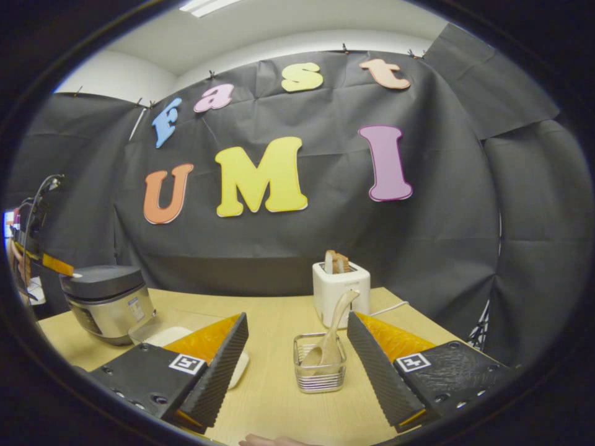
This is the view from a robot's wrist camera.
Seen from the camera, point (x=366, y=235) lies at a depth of 24.7in.
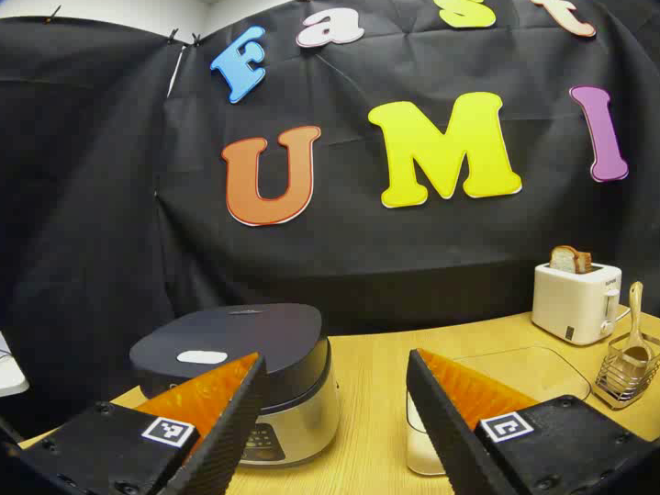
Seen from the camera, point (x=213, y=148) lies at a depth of 31.8in.
